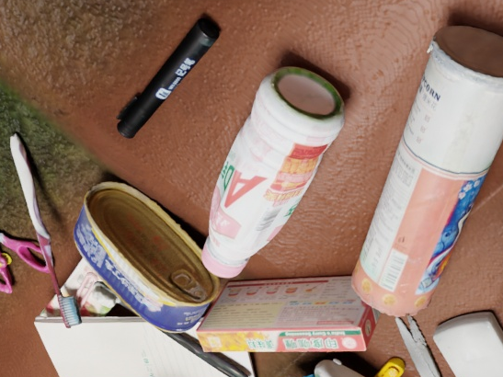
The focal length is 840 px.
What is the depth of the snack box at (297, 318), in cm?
74.2
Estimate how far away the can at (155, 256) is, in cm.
75.2
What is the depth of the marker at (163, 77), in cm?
67.7
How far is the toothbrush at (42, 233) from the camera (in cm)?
78.9
